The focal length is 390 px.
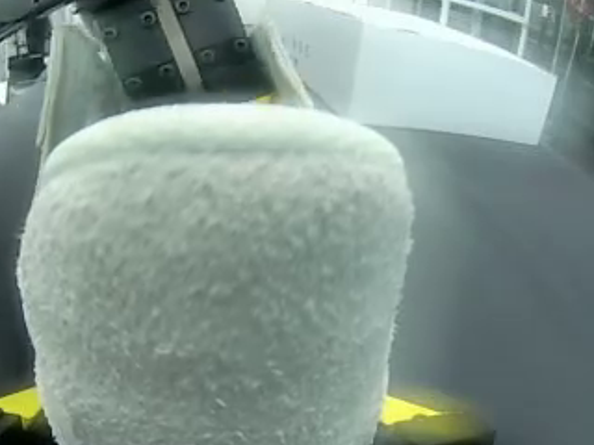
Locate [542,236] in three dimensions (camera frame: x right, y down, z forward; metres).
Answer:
(0.193, 0.007, 0.260)

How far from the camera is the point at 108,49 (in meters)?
0.114

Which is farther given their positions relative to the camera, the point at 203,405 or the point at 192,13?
the point at 192,13

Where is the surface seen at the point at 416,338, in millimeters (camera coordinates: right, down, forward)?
(56, 50, 166)

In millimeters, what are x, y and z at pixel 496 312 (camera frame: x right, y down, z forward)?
(109, 44, 187)

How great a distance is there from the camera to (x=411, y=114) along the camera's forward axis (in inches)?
14.81

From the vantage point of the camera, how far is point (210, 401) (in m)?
0.058

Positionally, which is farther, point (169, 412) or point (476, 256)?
point (476, 256)

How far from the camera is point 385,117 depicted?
0.373m

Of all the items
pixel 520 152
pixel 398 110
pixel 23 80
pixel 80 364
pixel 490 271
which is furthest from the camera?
pixel 23 80

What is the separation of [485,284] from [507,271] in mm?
27

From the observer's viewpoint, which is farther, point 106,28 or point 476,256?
point 476,256

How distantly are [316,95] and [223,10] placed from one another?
32.8 cm

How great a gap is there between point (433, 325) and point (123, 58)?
0.171 m

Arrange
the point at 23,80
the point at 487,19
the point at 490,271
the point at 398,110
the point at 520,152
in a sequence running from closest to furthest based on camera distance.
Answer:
1. the point at 490,271
2. the point at 398,110
3. the point at 520,152
4. the point at 23,80
5. the point at 487,19

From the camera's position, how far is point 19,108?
13.53 inches

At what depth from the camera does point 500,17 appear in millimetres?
3054

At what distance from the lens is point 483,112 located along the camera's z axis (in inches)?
15.65

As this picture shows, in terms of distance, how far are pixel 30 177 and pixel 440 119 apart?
383 mm

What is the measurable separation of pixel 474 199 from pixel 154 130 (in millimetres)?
281

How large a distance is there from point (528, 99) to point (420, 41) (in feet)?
0.593

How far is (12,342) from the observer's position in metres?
0.125

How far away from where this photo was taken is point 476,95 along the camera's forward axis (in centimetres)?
38.1
